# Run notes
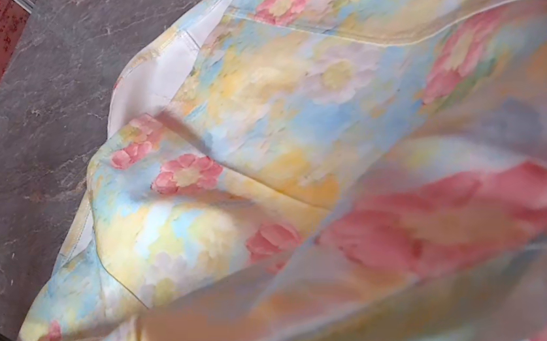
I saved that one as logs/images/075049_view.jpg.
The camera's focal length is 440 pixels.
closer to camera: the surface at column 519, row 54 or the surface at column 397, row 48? The surface at column 519, row 54
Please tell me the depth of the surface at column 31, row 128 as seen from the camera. 508 mm
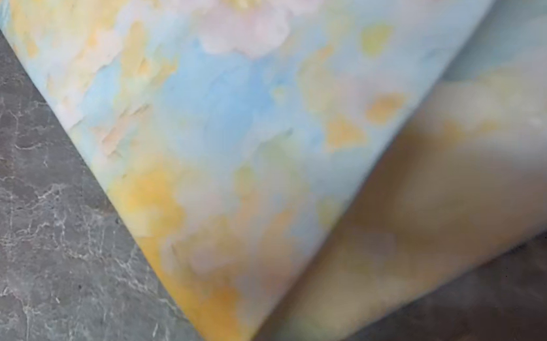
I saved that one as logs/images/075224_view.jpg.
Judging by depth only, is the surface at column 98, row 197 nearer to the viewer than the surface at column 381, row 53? No
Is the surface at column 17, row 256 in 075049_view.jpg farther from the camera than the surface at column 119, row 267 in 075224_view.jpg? Yes
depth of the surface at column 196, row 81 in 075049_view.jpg 379 mm
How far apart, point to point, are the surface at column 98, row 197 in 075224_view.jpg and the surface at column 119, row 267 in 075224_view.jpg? 27 mm
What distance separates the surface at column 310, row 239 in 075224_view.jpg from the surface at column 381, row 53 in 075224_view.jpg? 40 mm
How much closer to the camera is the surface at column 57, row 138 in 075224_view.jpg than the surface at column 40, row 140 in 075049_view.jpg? 319 mm
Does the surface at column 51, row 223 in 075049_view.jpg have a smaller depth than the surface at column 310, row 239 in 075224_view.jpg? No
